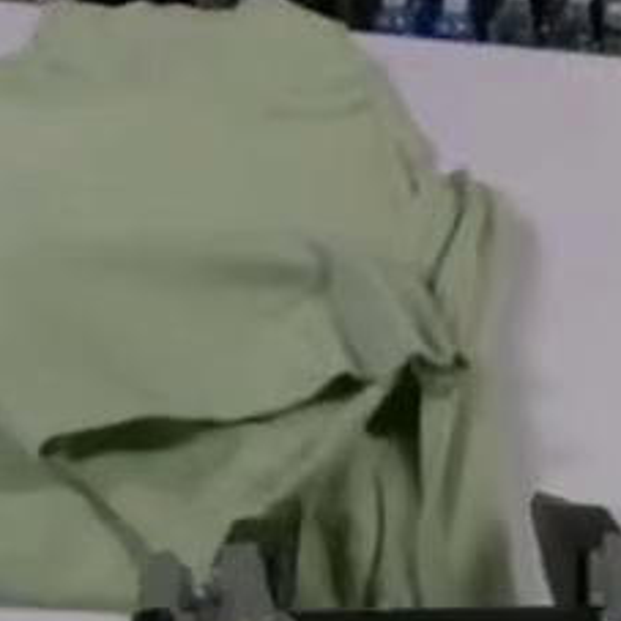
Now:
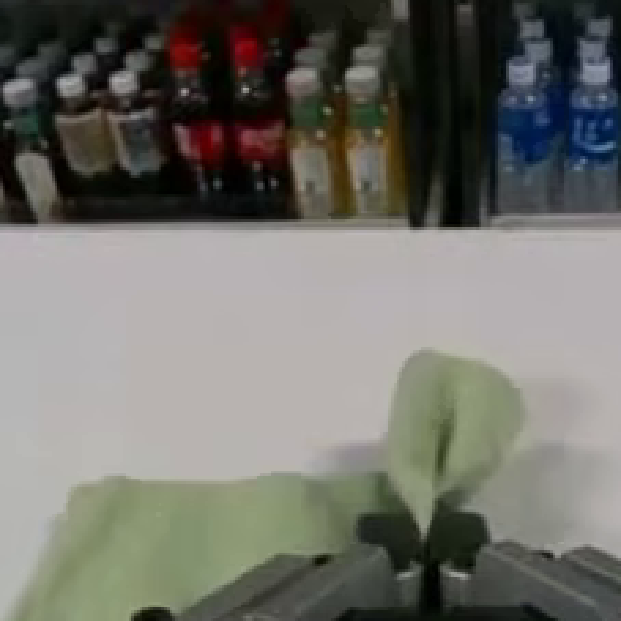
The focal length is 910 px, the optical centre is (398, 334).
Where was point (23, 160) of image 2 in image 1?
out of view
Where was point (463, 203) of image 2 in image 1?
hidden
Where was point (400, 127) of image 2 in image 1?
hidden
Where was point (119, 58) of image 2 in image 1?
out of view
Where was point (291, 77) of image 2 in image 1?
out of view
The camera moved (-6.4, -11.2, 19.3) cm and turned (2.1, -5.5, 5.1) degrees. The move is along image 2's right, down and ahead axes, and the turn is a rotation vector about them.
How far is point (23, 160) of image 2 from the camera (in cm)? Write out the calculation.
Match in image 1: out of view, so can't triangulate
Depth by eye ≈ 114.3 cm
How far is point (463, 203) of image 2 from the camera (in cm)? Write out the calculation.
Match in image 1: hidden, so can't triangulate
Depth by eye ≈ 105.4 cm
